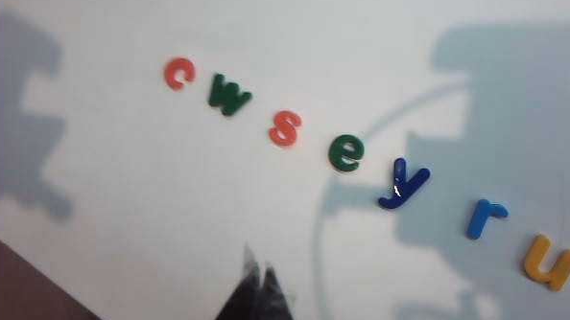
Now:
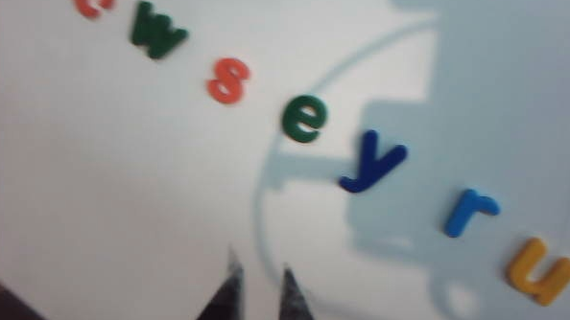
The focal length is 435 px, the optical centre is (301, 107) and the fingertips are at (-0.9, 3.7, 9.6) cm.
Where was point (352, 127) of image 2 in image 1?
[385, 157]
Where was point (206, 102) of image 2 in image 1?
[267, 146]
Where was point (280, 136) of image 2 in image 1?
[328, 168]
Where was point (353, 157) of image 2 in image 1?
[387, 181]
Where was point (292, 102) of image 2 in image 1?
[335, 141]
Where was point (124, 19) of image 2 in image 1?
[202, 88]
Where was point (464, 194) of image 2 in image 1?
[479, 203]
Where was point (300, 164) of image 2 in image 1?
[348, 192]
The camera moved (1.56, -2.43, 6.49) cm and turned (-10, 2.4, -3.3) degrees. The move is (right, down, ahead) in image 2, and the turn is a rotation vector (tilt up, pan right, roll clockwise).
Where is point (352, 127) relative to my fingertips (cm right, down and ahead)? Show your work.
Match in image 1: (385, 157)
Lens distortion: small
Without the rotation = (385, 157) rotated by (10, -2.4, 3.3) degrees = (365, 85)
Parallax in y = 85 - 127 = -42 px
Pixels from centre = 85 - 107 = -22 px
Depth = (focal length * move down - pixels from centre * move ahead) / parallax = (435 * (-2.43) - (-22) * 6.49) / (-42) = (-1057.05 - (-142.78)) / (-42) = -914.27 / (-42) = 21.8 cm
Right of the camera = (x - centre x) * depth / focal length = (352 - 301) * 21.8 / 435 = 2.6 cm
Down from the camera = (y - centre y) * depth / focal length = (127 - 107) * 21.8 / 435 = 1.0 cm
Offset = (right, down, depth) - fingertips = (2.6, 1.0, 21.8) - (-0.9, 3.7, 9.6) = (3.5, -2.7, 12.2) cm
Between the fingers? no
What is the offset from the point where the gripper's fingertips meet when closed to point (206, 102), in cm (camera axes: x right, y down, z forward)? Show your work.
Match in image 1: (267, 146)
Lens distortion: small
Without the rotation = (267, 146) rotated by (10, -2.4, 3.3) degrees = (249, 67)
Parallax in x = 249 - 206 = 43 px
Pixels from centre = 249 - 301 = -52 px
Depth = (focal length * move right - pixels from centre * move ahead) / parallax = (435 * 1.56 - (-52) * 6.49) / 43 = (678.6 - (-337.48)) / 43 = 1016.08 / 43 = 23.6 cm
Right of the camera = (x - centre x) * depth / focal length = (206 - 301) * 23.6 / 435 = -5.2 cm
Down from the camera = (y - centre y) * depth / focal length = (102 - 107) * 23.6 / 435 = -0.3 cm
Offset = (right, down, depth) - fingertips = (-5.2, -0.3, 23.6) - (-0.9, 3.7, 9.6) = (-4.3, -4.0, 14.0) cm
Between the fingers? no
